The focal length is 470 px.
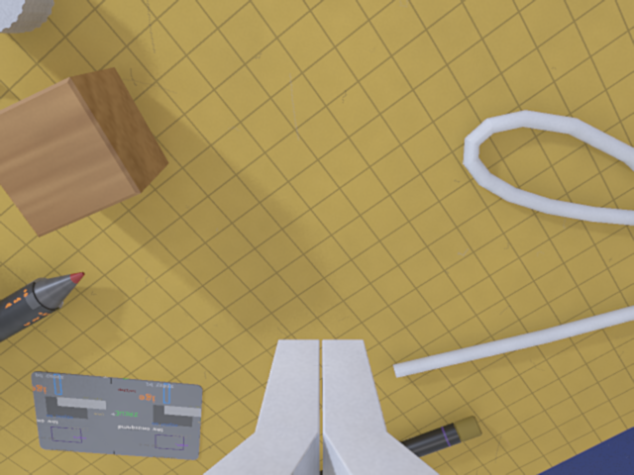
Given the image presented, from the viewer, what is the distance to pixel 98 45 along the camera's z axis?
180 millimetres

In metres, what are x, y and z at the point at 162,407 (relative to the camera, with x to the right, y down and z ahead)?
(-0.082, 0.090, 0.252)

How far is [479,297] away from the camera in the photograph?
9.14 inches

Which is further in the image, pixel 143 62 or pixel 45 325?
pixel 45 325

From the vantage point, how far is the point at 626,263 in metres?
0.23

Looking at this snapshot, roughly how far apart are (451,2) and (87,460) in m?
0.29

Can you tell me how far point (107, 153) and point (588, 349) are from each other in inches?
9.68

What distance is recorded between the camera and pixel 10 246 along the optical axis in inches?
8.35

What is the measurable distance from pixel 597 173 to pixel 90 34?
216mm

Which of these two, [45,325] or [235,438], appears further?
[235,438]

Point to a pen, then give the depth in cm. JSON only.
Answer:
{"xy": [442, 437], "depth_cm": 25.7}

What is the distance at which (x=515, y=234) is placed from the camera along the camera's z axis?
0.718 ft

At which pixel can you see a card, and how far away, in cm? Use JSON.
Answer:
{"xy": [117, 416], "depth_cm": 25.3}

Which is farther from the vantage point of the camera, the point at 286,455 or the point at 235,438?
the point at 235,438

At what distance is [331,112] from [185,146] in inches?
2.44

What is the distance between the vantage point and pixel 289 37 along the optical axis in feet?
0.59

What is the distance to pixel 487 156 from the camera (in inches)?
8.01

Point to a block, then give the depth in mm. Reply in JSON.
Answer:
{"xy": [75, 150], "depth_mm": 155}

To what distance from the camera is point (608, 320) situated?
0.23 meters

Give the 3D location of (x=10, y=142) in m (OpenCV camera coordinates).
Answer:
(-0.099, -0.031, 0.153)
